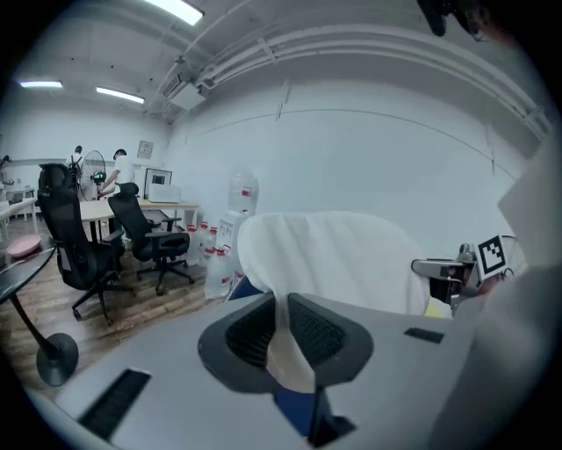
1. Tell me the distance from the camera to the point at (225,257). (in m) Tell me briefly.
1.33 m or so.
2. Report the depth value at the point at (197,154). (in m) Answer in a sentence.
The point at (197,154) sits about 2.29 m away.
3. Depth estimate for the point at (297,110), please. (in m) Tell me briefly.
Around 1.25 m.
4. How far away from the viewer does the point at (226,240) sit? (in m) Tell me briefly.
About 1.48 m.
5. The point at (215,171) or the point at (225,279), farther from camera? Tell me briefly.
Probably the point at (215,171).
